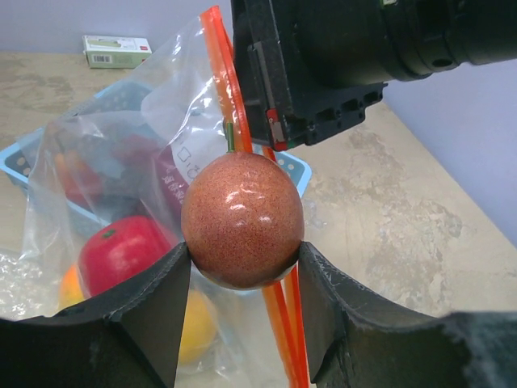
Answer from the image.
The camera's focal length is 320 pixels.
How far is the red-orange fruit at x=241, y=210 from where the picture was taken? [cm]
The camera is 12.5 cm from the red-orange fruit at x=241, y=210.

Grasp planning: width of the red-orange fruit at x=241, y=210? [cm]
Around 5.3 cm, I'd say.

